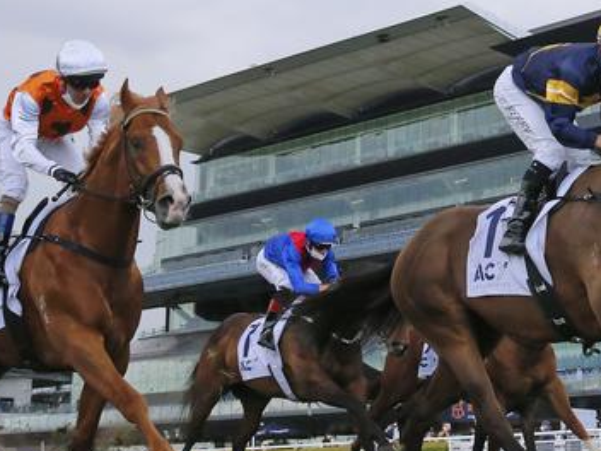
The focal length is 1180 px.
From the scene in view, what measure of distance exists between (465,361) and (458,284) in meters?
0.47

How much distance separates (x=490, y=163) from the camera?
142 ft

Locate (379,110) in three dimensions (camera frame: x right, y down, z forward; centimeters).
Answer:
(357, -519, 5302)

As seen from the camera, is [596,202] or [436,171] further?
[436,171]

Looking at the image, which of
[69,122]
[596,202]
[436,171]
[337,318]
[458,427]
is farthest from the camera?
[436,171]

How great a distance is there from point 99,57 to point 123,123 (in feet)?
2.31

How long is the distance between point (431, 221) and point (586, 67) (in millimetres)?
1537

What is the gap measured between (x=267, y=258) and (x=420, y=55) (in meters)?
37.1

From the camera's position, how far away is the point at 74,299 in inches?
265

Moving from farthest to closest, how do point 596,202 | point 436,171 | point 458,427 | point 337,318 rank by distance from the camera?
point 436,171 > point 458,427 > point 337,318 > point 596,202

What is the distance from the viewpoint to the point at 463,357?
7.08 meters

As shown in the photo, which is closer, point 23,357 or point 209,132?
point 23,357

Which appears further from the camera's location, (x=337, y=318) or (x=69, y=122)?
(x=337, y=318)

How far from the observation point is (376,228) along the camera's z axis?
1864 inches

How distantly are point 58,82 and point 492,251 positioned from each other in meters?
2.93

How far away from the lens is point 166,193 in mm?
6332

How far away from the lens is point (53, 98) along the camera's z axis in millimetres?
7556

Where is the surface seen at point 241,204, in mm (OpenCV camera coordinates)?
(-2807, -1022, 56719)

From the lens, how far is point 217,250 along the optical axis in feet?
182

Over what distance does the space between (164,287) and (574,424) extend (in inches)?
1746

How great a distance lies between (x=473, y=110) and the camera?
46.2m

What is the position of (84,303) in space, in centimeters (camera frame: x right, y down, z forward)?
(-121, 44, 673)

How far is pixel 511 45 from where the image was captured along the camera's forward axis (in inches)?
1789
